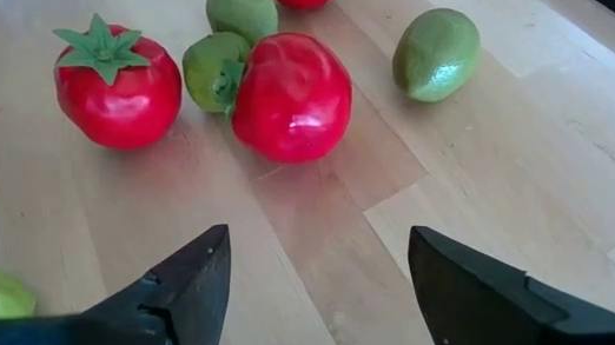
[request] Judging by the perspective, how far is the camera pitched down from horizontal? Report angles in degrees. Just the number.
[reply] 59
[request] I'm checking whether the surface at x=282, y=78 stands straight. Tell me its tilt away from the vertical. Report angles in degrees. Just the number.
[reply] 70
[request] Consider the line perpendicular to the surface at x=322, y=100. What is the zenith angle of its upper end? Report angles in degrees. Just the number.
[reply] 43
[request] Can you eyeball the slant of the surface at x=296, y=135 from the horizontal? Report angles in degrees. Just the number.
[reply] 65
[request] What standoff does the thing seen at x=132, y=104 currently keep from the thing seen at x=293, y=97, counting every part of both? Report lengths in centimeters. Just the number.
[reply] 4.0
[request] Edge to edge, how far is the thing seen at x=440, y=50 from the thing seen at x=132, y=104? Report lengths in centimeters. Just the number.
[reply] 12.6
